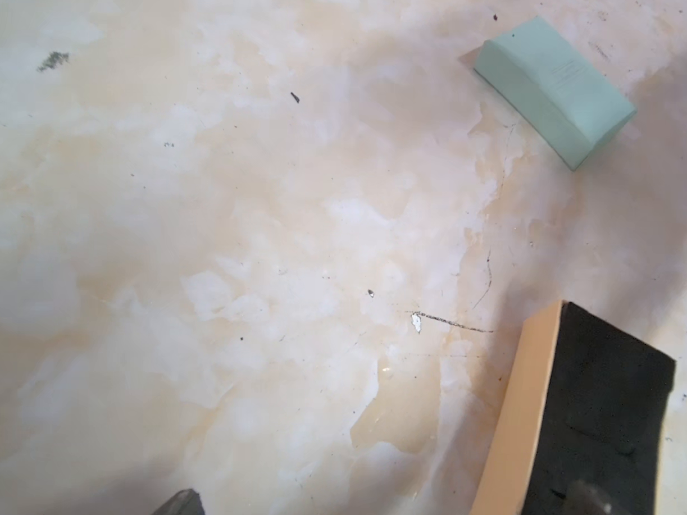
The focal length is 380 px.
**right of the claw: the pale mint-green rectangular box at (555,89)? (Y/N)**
Y.

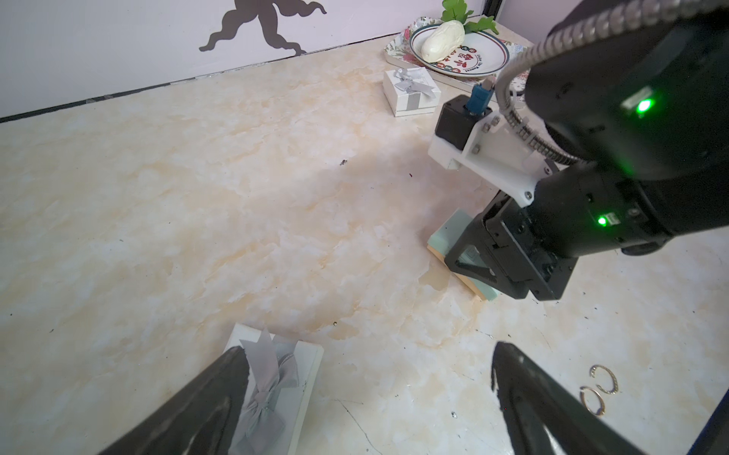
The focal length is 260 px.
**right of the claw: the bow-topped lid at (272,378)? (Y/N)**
N.

